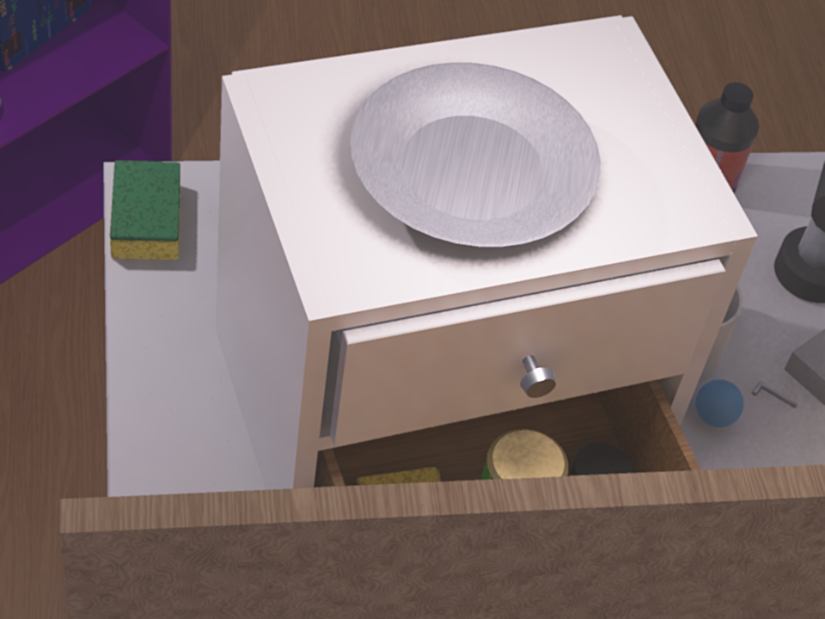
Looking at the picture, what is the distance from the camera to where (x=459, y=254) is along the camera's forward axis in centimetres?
124.1

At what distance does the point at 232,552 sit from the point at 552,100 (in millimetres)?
567

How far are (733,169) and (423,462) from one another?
0.475 metres

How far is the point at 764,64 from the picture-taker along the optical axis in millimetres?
3264

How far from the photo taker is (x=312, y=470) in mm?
1348

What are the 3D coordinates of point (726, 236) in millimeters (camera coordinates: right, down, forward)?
(238, -55, 1281)

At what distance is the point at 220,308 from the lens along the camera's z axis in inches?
60.46

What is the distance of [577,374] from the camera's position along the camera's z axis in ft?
4.387

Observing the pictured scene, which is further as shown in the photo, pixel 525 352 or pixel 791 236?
pixel 791 236

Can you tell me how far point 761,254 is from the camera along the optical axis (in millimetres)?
1717

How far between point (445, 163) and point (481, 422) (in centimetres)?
31.3

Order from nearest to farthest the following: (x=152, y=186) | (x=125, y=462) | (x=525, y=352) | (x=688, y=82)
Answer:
(x=525, y=352)
(x=125, y=462)
(x=152, y=186)
(x=688, y=82)

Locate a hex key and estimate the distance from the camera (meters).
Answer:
(773, 393), 1.603 meters

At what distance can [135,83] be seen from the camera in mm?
2831

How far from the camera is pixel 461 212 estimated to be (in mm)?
1262

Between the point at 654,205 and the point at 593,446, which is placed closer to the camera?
the point at 654,205

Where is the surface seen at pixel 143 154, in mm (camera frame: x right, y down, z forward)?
(-466, -269, 2939)

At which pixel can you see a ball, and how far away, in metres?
(719,403), 1.544 metres

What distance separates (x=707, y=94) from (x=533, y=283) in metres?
2.045
